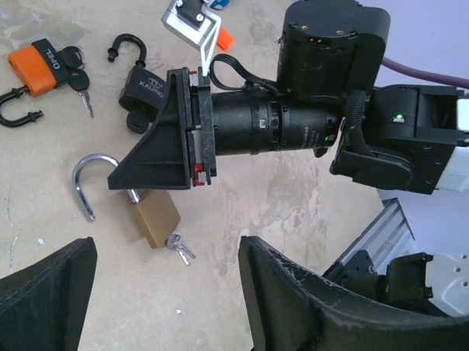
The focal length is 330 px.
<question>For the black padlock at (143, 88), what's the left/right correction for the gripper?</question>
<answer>left: 4.0 centimeters</answer>
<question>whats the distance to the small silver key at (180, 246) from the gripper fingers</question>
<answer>approximately 24.2 centimeters</answer>
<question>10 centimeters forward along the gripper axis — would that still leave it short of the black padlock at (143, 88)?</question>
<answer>yes</answer>
